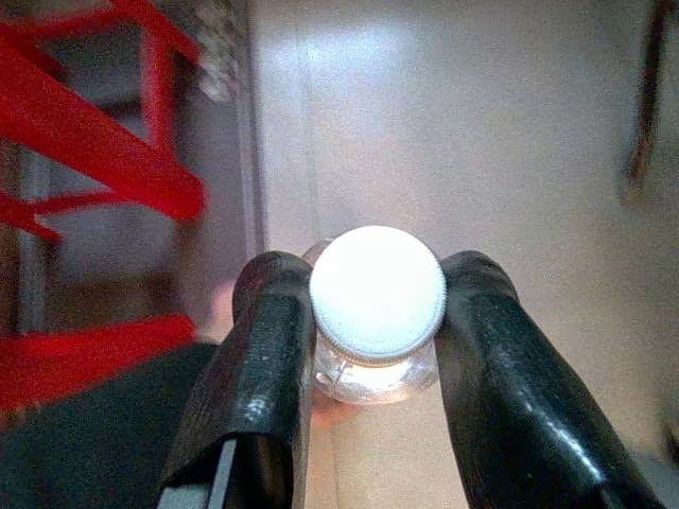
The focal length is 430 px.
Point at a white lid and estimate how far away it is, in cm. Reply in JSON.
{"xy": [376, 291], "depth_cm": 8.6}
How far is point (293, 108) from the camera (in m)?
0.792
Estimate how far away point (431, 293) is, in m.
0.086
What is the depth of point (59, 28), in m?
0.853
